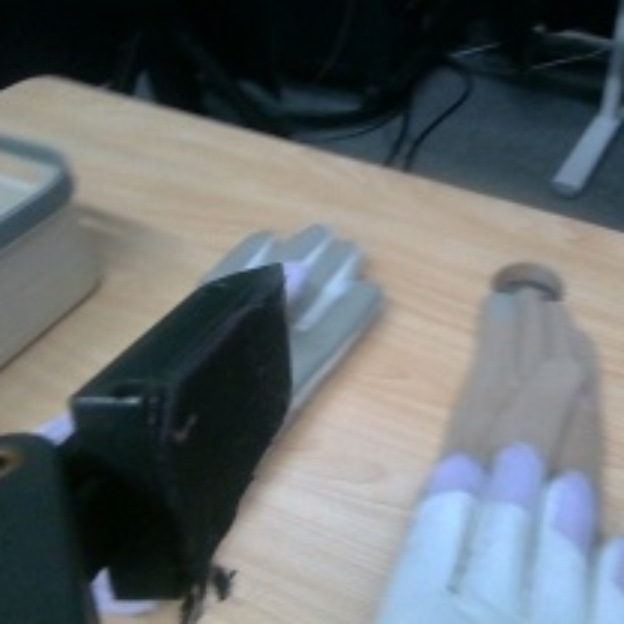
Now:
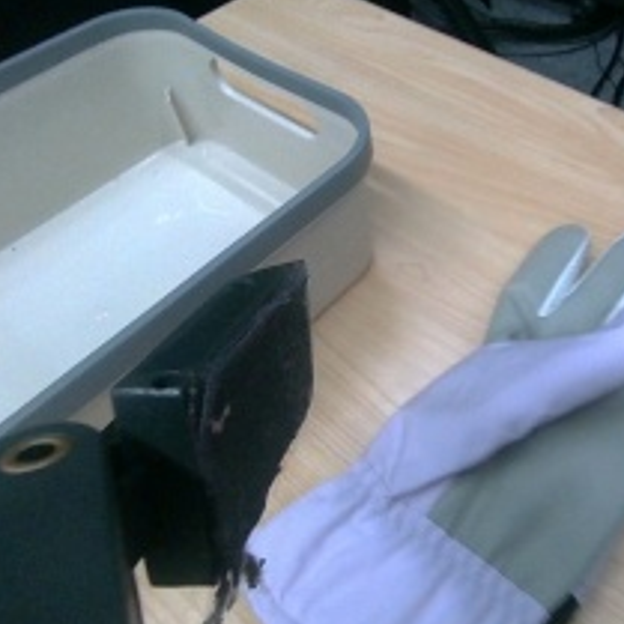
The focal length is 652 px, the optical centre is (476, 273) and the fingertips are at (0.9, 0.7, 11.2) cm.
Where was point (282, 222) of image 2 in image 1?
out of view
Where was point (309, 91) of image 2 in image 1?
[23, 149]
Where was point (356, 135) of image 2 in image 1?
[54, 174]
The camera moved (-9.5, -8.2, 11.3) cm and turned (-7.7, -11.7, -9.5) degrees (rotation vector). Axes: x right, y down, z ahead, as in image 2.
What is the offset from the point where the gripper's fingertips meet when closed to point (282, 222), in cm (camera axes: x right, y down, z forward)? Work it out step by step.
Match in image 1: out of view, so can't triangulate
Estimated depth: about 26.2 cm
Right of the camera = (x - centre x) * depth / focal length = (282 - 476) * 26.2 / 652 = -7.8 cm
Down from the camera = (y - centre y) * depth / focal length = (222 - 273) * 26.2 / 652 = -2.0 cm
Offset = (right, down, depth) - fingertips = (-7.8, -2.0, 26.2) - (0.9, 0.7, 11.2) = (-8.7, -2.7, 15.0) cm
Between the fingers? no
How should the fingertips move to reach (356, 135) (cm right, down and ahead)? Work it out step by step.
Match in image 1: (54, 174)
Lens distortion: small
Corrected for the turn = (54, 174) rotated by (7.7, 11.7, 9.5) degrees = (239, 42)
Shift in x = 239 - 356 = -117 px
Pixels from centre = 239 - 476 = -237 px
Depth = (focal length * move right - pixels from centre * move ahead) / shift = (652 * (-9.5) - (-237) * 11.3) / (-117) = (-6194 - (-2678.1)) / (-117) = -3515.9 / (-117) = 30.1 cm
Right of the camera = (x - centre x) * depth / focal length = (356 - 476) * 30.1 / 652 = -5.5 cm
Down from the camera = (y - centre y) * depth / focal length = (135 - 273) * 30.1 / 652 = -6.4 cm
Offset = (right, down, depth) - fingertips = (-5.5, -6.4, 30.1) - (0.9, 0.7, 11.2) = (-6.4, -7.1, 18.9) cm
Between the fingers? no
